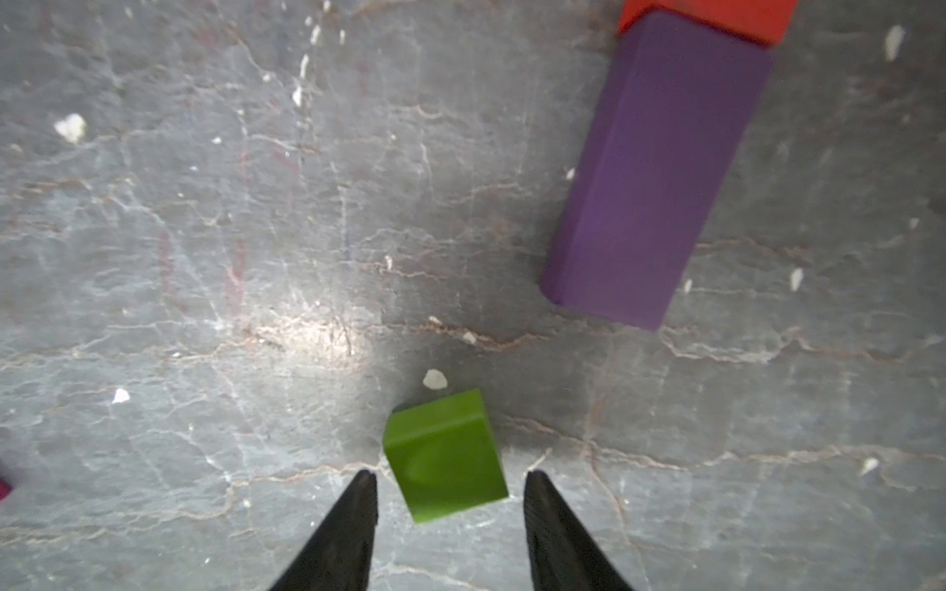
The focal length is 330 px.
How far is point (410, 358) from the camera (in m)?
0.102
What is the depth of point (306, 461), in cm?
11.2
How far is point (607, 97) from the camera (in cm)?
7.9
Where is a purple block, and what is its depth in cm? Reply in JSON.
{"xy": [688, 77], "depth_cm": 6.9}
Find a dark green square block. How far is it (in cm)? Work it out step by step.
Position in the image: (438, 436)
Edge pixels: (393, 472), (493, 442)
Size in pixels = sqrt((493 - 393)^2 + (472 - 442)^2) = 104 px
Actual size: about 3.0 cm
Distance = focal length * actual size / size in pixels = 330 * 3.0 / 104 = 9.5 cm
